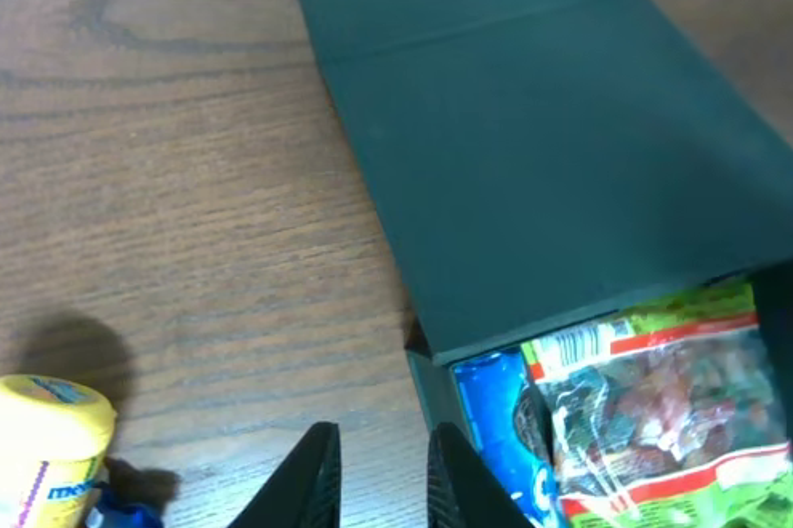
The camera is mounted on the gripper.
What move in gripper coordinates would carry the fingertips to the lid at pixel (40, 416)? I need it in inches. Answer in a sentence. Move the gripper 5.4 in to the left, 3.0 in down and 3.5 in forward.
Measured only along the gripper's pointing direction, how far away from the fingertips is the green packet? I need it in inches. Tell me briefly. Around 5.7 in to go.
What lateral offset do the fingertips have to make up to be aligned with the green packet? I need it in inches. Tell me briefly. 5.5 in to the right, more or less.
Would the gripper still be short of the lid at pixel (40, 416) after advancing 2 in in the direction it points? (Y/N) Y.
